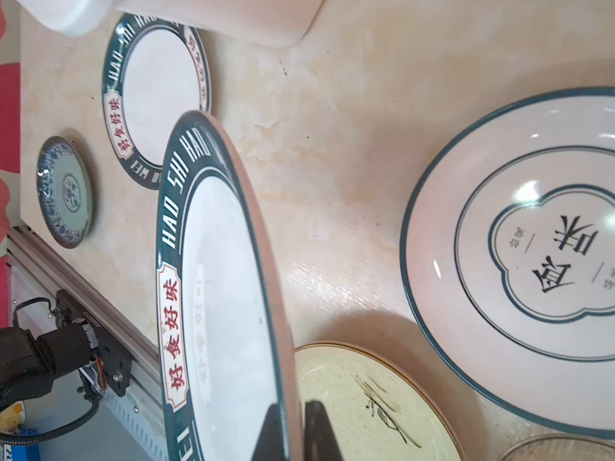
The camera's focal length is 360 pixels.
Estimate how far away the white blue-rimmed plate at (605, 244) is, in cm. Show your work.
True size ≈ 17.7 cm
Edges: (605, 88), (605, 436)
Size in pixels = 436 - 88 = 348 px
Distance from the camera = focal length × true size / size in pixels = 360 × 17.7 / 348 = 18.3 cm
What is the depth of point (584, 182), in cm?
20.3
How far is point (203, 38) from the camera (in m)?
0.354
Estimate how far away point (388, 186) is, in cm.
27.0
